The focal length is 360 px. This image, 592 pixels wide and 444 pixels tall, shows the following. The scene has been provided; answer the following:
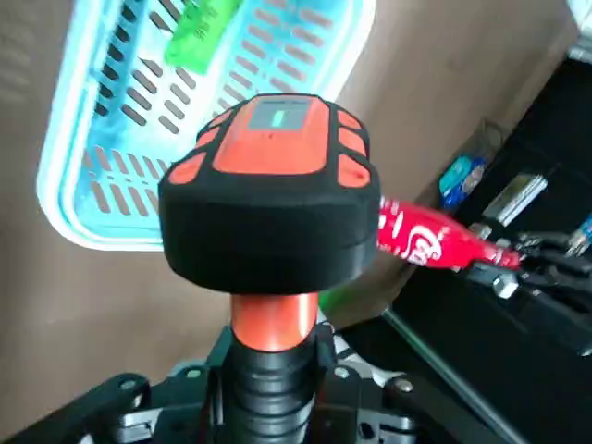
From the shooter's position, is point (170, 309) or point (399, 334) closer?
point (170, 309)

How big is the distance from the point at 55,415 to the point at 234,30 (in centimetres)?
45.2

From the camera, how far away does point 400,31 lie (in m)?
0.63

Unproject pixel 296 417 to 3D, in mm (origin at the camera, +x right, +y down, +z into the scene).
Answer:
(0, 69, 128)

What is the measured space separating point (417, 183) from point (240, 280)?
3.255 feet

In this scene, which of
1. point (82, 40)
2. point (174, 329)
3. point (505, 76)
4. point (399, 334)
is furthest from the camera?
point (399, 334)

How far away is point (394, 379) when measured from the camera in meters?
0.10

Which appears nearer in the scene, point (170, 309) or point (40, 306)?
point (40, 306)

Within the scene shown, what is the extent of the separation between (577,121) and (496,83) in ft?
0.99

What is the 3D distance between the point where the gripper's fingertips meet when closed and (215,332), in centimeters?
73.5

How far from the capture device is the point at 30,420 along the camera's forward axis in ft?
2.13

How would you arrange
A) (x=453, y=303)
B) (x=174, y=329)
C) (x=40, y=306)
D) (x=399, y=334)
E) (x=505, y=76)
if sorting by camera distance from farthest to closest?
(x=399, y=334)
(x=453, y=303)
(x=505, y=76)
(x=174, y=329)
(x=40, y=306)

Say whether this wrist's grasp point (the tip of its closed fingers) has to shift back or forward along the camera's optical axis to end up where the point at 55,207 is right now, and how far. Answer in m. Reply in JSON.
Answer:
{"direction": "forward", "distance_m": 0.115}

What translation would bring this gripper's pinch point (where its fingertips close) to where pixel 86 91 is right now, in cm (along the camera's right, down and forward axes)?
(-13.0, -14.0, 7.7)

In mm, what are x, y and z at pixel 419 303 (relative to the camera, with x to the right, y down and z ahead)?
(488, 307, 1433)

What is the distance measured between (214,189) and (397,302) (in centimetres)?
151.0

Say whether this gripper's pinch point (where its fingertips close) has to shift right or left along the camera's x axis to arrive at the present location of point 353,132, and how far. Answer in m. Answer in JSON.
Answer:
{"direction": "right", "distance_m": 0.030}

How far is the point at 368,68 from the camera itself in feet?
2.08

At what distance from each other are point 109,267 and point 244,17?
41.1 centimetres

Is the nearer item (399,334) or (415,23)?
(415,23)

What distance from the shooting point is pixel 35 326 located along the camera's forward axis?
537 mm

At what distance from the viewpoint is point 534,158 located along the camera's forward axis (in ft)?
3.49

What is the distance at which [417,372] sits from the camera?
4.535ft

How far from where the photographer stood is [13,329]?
20.43 inches

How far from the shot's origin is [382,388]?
0.11 metres

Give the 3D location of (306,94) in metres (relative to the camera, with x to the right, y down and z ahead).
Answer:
(0.004, -0.060, 0.163)

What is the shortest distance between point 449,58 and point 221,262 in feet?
2.72
